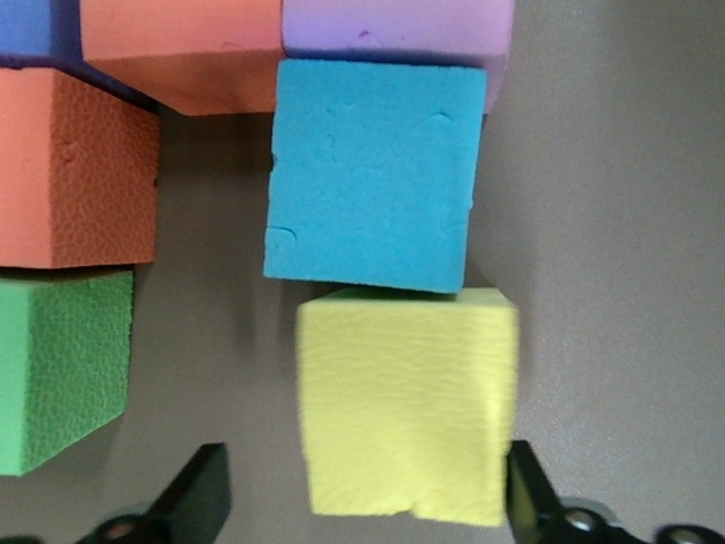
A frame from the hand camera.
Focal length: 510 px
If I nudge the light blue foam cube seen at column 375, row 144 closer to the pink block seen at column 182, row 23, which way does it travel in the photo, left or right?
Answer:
Left
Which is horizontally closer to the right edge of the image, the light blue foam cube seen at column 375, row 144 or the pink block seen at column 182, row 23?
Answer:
The light blue foam cube
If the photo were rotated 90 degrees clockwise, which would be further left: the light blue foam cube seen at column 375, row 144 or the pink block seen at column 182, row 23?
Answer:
The light blue foam cube
